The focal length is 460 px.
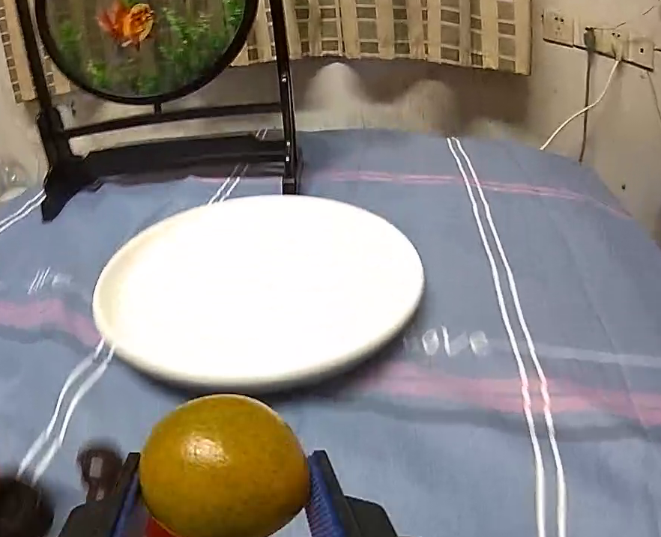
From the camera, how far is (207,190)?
57.7 centimetres

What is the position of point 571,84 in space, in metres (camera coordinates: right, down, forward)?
(0.646, -0.495, 1.020)

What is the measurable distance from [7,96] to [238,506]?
1.683 metres

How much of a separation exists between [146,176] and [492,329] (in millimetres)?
522

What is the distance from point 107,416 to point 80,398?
2.9 centimetres

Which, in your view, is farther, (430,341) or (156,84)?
(156,84)

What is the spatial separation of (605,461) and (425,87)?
41.87 inches

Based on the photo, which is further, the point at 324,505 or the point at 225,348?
the point at 225,348

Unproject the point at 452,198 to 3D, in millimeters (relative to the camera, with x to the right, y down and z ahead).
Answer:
(139, -81, 508)

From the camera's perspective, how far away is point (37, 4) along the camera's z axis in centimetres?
46.3

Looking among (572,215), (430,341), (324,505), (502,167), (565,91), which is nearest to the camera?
(324,505)

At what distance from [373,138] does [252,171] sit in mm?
200

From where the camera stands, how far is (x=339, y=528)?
0.076 m

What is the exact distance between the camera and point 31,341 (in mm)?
321

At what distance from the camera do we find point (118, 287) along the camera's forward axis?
1.151ft

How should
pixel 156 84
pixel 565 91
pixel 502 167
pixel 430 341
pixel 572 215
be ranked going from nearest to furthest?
pixel 430 341, pixel 572 215, pixel 156 84, pixel 502 167, pixel 565 91

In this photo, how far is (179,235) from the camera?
423mm

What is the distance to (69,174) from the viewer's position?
0.596 m

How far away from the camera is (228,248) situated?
429mm

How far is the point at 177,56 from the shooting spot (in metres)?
0.522

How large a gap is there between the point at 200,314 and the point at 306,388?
0.372 feet

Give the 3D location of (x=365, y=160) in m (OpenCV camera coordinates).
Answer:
(0.051, -0.147, 0.618)
